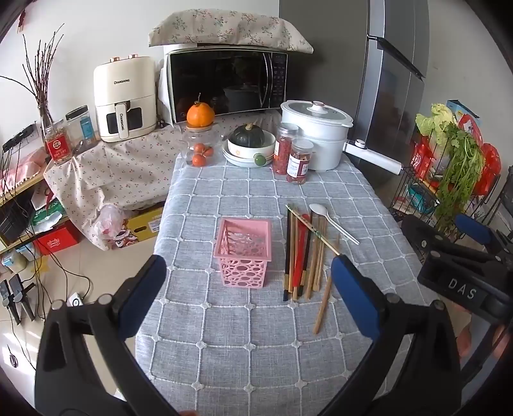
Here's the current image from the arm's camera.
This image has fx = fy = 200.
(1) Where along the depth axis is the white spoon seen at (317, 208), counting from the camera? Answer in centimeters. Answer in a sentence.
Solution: The camera is separated from the white spoon seen at (317, 208) by 46 cm.
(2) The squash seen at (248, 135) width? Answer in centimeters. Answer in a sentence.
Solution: Side to side, the width of the squash seen at (248, 135) is about 10 cm.
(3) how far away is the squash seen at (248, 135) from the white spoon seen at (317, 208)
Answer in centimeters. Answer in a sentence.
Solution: The direct distance between the white spoon seen at (317, 208) and the squash seen at (248, 135) works out to 29 cm.
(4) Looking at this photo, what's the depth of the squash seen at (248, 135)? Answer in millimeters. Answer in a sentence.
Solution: The distance from the camera to the squash seen at (248, 135) is 558 mm.
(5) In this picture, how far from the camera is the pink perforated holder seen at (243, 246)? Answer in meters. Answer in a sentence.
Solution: The pink perforated holder seen at (243, 246) appears at a camera distance of 0.34 m.
